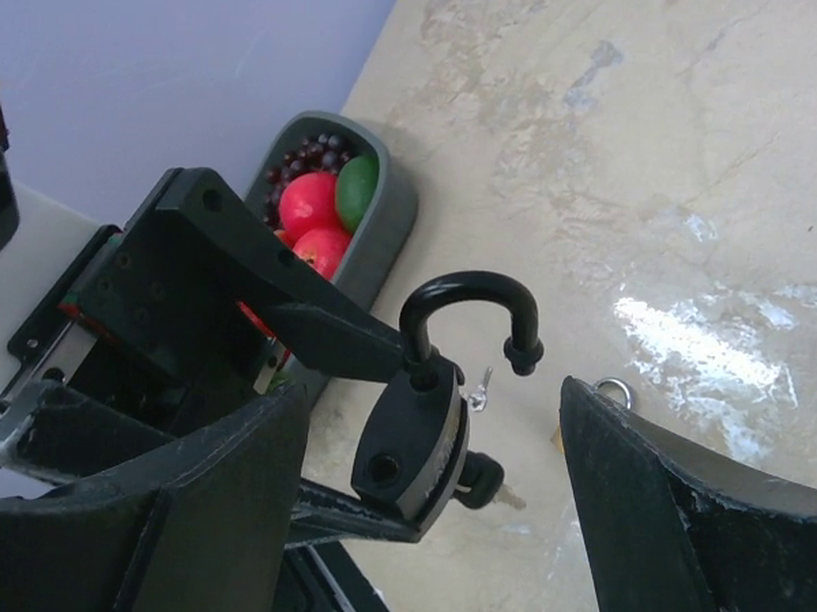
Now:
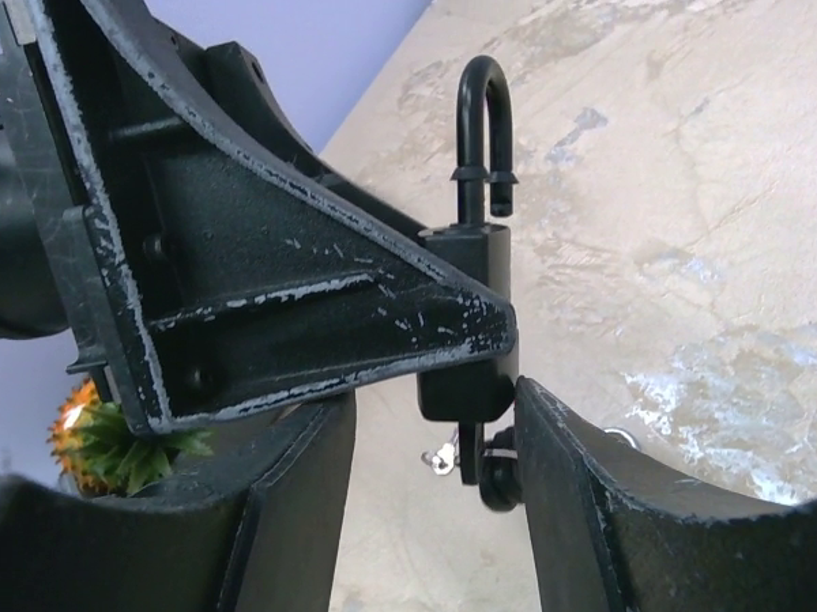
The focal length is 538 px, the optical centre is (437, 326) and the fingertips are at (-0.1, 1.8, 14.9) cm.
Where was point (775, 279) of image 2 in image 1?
[764, 239]
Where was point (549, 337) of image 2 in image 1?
[562, 291]
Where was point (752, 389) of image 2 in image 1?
[731, 345]
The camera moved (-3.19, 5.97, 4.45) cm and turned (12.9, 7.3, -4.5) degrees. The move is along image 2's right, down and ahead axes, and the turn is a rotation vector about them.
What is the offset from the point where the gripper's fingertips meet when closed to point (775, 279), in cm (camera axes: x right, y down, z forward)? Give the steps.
In image 1: (764, 239)
Lens distortion: small
With the camera's turn undone = (764, 239) rotated by (-12.9, -7.3, 4.5) degrees = (676, 384)
Disparity in y = 384 - 279 = 105 px
Pixels from centre = 384 - 326 = 58 px
Depth = (focal length · move down - pixels from centre · move ahead) / disparity = (538 · 5.97 - 58 · 4.45) / 105 = (3211.86 - 258.1) / 105 = 2953.76 / 105 = 28.1 cm
Right of the camera ≈ 17.9 cm
Down from the camera ≈ -2.5 cm
From the fingertips = (right, down, depth) - fingertips = (17.9, -2.5, 28.1) - (-0.1, 1.8, 14.9) = (18.0, -4.3, 13.2) cm
Would the fingertips close on that exact spot? no
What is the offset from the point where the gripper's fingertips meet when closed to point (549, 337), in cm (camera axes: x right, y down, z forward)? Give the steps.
In image 1: (562, 291)
Lens distortion: small
With the camera's turn undone = (562, 291) rotated by (-12.9, -7.3, 4.5) degrees = (490, 420)
Disparity in y = 420 - 337 = 83 px
Pixels from centre = 420 - 326 = 94 px
Depth = (focal length · move down - pixels from centre · move ahead) / disparity = (538 · 5.97 - 94 · 4.45) / 83 = (3211.86 - 418.3) / 83 = 2793.56 / 83 = 33.7 cm
Right of the camera = (x - centre x) · depth / focal length = (549 - 437) · 33.7 / 538 = 7.0 cm
Down from the camera = (y - centre y) · depth / focal length = (337 - 326) · 33.7 / 538 = 0.7 cm
From the fingertips = (right, down, depth) - fingertips = (7.0, 0.7, 33.7) - (-0.1, 1.8, 14.9) = (7.1, -1.1, 18.8) cm
Would the fingertips close on that exact spot? no
